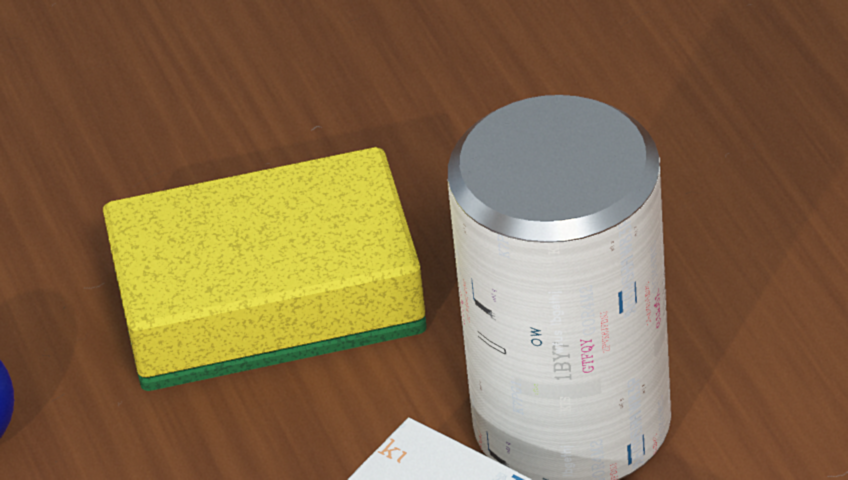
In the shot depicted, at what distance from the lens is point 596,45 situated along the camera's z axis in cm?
129.1

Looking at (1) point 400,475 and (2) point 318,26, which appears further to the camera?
(2) point 318,26

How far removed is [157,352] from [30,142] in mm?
144

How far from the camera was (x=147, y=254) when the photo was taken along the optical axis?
1182 millimetres

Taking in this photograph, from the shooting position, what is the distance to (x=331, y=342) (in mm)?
1183

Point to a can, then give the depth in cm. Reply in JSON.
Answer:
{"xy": [562, 287], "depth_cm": 106.2}

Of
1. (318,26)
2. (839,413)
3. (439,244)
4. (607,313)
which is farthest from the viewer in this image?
(318,26)

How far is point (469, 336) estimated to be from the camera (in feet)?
3.629

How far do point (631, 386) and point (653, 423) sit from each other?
0.088ft

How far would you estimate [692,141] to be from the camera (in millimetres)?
1249

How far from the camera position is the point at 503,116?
108.4 cm

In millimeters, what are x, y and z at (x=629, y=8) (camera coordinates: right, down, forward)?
(78, -88, 1305)

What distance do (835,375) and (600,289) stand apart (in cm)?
13.0

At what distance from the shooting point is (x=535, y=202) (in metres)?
1.055

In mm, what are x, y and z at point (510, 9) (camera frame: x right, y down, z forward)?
(33, -88, 1310)

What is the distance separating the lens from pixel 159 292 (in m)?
1.168

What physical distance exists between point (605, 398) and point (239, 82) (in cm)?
25.6
